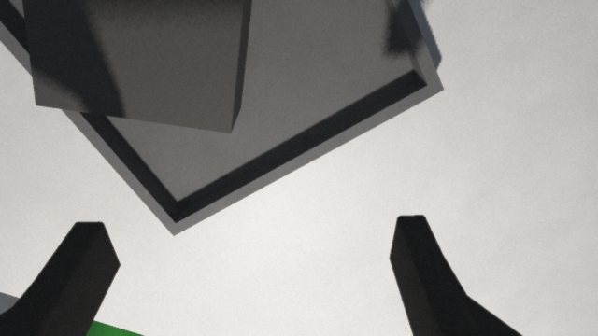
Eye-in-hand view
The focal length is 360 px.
Depth order question: does the point at (535, 251) come after the block at (141, 59) going away from the camera? Return a boolean.
Answer: true
how far away is the point at (258, 331) from the point at (340, 293)
Answer: 0.051 metres
Where along the depth axis is the point at (132, 78), counting from the camera?
Answer: 0.106 metres
So how much further back is the point at (450, 238) than the point at (338, 37), then?
Answer: 0.044 metres
How far back from the lens is the point at (258, 331)?
Answer: 0.198 metres
What's the z-distance of the point at (340, 293) from the camera?
Answer: 0.189 metres
The point at (132, 78) from the block at (141, 59), distance?
Answer: 0.007 metres
Tell me the distance from the viewpoint to the point at (394, 37).
Answer: 0.134 metres
